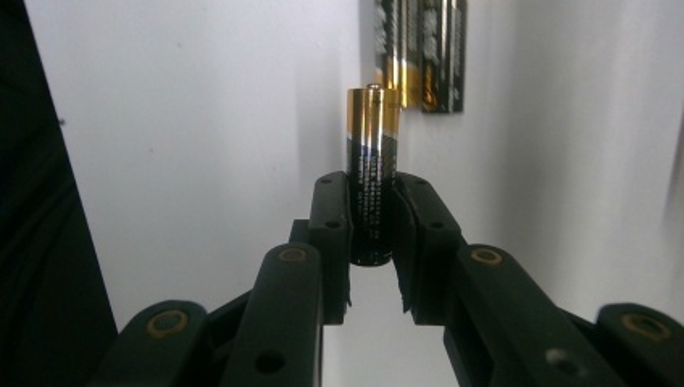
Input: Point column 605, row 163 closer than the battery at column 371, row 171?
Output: No.
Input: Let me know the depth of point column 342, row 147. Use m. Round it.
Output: From where the picture was taken, point column 342, row 147 is about 0.13 metres away.
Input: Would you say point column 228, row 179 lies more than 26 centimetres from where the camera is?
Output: No.
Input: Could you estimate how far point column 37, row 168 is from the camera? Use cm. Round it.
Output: Measured from the camera, point column 37, row 168 is 12 centimetres away.
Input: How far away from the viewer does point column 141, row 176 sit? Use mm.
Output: Measured from the camera, point column 141, row 176 is 126 millimetres away.
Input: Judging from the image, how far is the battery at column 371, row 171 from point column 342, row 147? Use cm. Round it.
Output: Between the battery at column 371, row 171 and point column 342, row 147, the distance is 4 centimetres.
